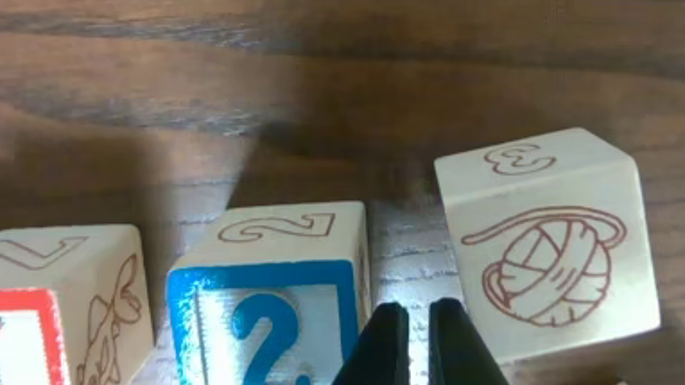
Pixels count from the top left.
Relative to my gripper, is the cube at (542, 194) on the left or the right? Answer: right
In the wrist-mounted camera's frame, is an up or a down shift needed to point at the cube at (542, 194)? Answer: up
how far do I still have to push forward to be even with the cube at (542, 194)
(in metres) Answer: 0.005
